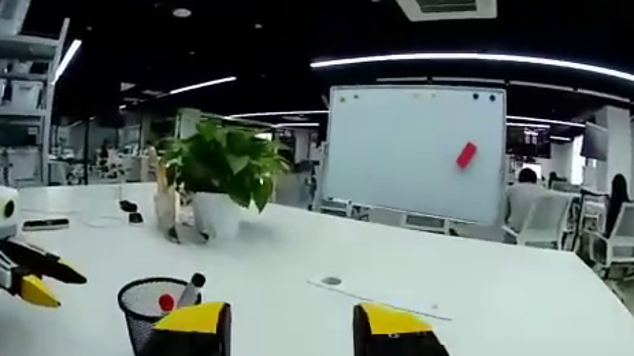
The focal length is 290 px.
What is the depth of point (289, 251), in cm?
75.0
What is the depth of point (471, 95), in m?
1.10
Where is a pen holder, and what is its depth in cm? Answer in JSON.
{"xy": [140, 296], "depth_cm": 28.2}
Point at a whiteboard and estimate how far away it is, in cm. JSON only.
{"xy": [399, 138], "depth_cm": 132.5}
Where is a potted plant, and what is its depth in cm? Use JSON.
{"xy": [227, 166], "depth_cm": 76.2}
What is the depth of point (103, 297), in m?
0.39
